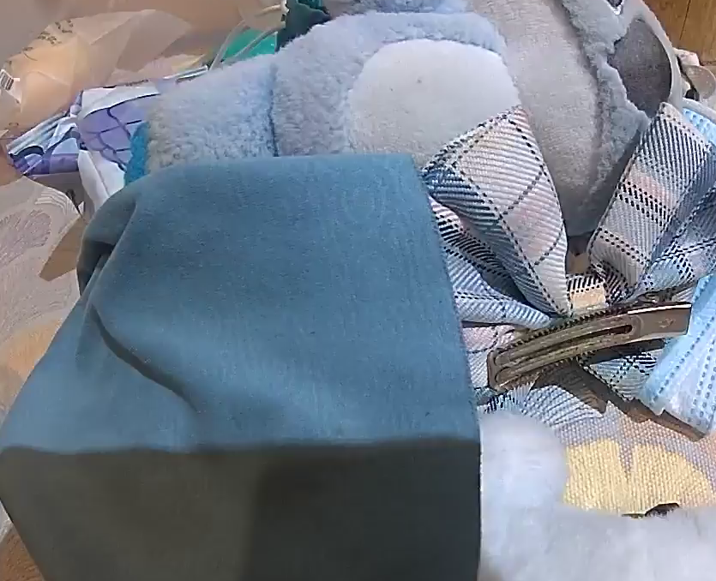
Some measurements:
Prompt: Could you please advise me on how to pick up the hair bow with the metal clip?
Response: Grasp it gently by the metal clip so that the fabric loops are not crushed.

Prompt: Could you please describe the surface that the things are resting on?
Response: They appear to be resting on a light patterned fabric with yellow and beige shapes.

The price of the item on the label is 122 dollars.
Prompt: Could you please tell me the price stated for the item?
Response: The stated price is 122 dollars.

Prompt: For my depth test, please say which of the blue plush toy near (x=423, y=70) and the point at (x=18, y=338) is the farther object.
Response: Measured from the camera, the farther of the blue plush toy near (x=423, y=70) and the point at (x=18, y=338) is the point at (x=18, y=338).

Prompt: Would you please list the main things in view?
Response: Cloth, plush toys, plaid bow with metal clip

